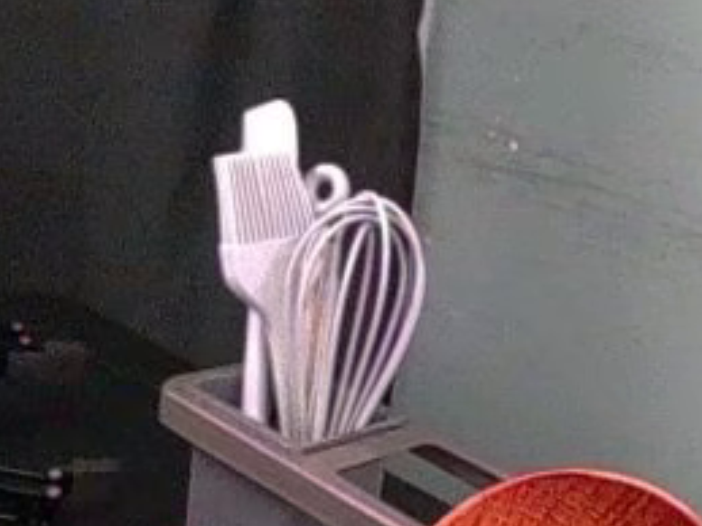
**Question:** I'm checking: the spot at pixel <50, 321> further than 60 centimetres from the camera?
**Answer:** yes

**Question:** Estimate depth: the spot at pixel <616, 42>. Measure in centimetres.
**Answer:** 87.8

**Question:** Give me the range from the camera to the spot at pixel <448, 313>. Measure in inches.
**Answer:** 41.3

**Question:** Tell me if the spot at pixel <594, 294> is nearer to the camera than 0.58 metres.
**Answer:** no

